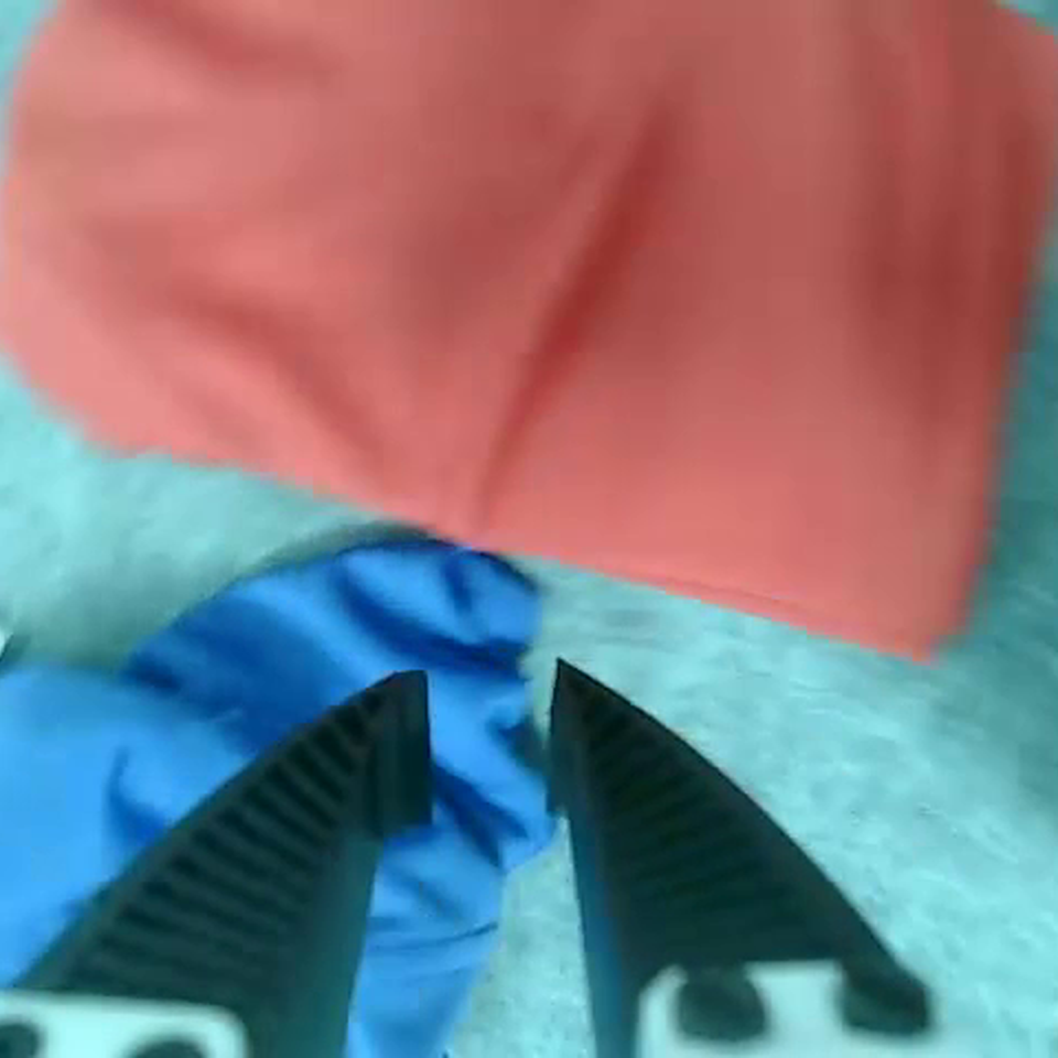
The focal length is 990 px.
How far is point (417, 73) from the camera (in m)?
0.197
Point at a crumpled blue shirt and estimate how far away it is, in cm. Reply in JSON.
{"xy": [184, 772], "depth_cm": 20.1}
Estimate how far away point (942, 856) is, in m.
0.195
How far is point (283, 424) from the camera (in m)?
0.207
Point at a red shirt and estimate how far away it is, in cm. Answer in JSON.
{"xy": [534, 289], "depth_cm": 19.3}
